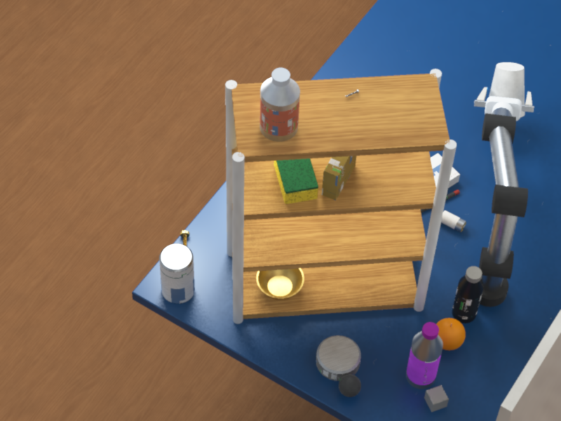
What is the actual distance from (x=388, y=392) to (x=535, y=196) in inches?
22.64

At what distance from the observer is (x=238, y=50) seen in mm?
4117

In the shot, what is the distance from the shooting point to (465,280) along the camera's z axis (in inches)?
108.13

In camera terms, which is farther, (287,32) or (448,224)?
(287,32)

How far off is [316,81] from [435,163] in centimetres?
60.3

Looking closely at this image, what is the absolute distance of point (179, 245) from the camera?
278.1 centimetres

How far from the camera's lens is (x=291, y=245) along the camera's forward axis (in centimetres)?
271.2

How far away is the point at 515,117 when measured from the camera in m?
2.820

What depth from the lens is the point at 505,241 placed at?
272.6 centimetres

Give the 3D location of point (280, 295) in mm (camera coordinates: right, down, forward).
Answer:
(-1, 169, 2841)

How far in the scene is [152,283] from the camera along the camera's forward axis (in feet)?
9.429

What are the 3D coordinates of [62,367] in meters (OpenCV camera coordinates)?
(-0.531, 0.382, 3.501)

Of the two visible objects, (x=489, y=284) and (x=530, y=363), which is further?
(x=489, y=284)

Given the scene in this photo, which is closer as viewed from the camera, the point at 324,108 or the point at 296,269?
the point at 324,108

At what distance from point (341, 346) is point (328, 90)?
1.772 feet

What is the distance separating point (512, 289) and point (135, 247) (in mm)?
1180

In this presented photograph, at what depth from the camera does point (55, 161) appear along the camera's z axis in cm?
386.8

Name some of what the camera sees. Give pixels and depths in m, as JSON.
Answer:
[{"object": "sponge", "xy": [296, 180], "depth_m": 2.543}, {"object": "can", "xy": [177, 273], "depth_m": 2.754}]
